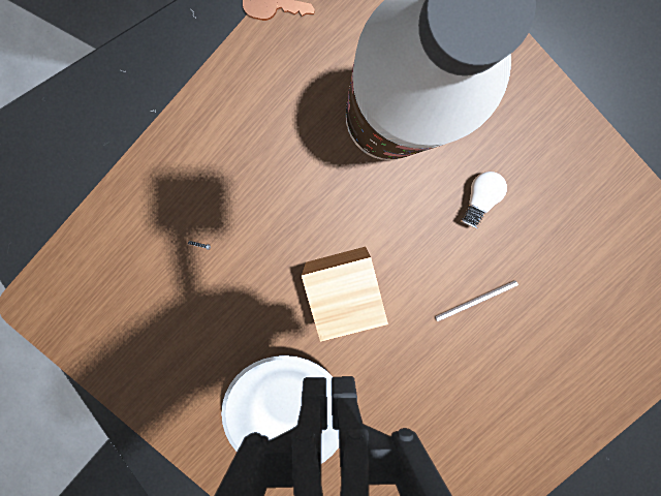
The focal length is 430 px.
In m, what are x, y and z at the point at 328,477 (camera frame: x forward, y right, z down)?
(0.356, -0.001, 0.192)

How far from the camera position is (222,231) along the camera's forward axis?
0.325 m

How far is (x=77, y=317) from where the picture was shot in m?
0.336

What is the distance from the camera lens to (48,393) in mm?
1208

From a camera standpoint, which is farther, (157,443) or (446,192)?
(157,443)

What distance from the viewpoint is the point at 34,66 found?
1.071 m

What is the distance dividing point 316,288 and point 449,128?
0.146 m

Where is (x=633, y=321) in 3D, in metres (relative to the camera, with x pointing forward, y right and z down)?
(0.333, 0.237, 0.058)

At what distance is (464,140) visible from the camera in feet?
1.026

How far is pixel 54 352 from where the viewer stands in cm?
34.1

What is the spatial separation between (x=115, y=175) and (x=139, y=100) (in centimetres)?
5.8

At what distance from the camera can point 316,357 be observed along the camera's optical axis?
0.340 m

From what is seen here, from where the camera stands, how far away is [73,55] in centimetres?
106.6

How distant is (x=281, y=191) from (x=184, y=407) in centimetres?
19.3

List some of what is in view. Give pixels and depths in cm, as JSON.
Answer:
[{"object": "bulb", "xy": [483, 196], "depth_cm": 29.8}, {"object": "bowl", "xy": [273, 400], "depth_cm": 34.1}, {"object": "bolt", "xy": [199, 245], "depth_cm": 32.3}, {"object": "block", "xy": [343, 293], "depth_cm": 28.3}, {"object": "bottle", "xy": [416, 87], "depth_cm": 15.2}]

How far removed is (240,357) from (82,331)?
127 mm

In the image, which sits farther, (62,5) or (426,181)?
(62,5)

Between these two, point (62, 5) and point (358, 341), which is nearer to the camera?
point (358, 341)
